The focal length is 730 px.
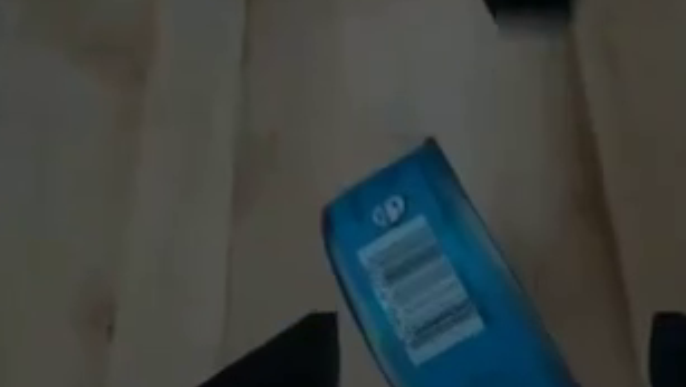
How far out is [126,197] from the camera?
306 mm

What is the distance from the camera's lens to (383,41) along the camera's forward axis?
0.966 feet

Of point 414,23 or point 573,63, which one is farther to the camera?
point 414,23

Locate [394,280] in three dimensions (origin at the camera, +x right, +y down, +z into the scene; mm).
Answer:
(11, 18, 151)

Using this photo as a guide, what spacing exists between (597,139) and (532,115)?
2.5 cm

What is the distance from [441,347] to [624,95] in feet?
0.465

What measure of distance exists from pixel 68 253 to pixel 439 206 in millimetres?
200

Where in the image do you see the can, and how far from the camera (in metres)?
[452,347], 0.145 metres

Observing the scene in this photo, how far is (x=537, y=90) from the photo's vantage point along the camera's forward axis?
25.8 cm

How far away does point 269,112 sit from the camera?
29.9 centimetres

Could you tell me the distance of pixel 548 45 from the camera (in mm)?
264

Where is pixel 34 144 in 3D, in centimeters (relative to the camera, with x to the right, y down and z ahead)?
(-13.6, -2.2, 34.1)

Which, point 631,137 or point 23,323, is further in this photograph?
point 23,323

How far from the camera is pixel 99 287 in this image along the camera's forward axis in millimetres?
290

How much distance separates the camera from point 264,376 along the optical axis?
0.081m

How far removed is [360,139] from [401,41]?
0.151 feet

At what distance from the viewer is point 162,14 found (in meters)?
0.351

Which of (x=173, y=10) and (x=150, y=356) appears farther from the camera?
(x=173, y=10)
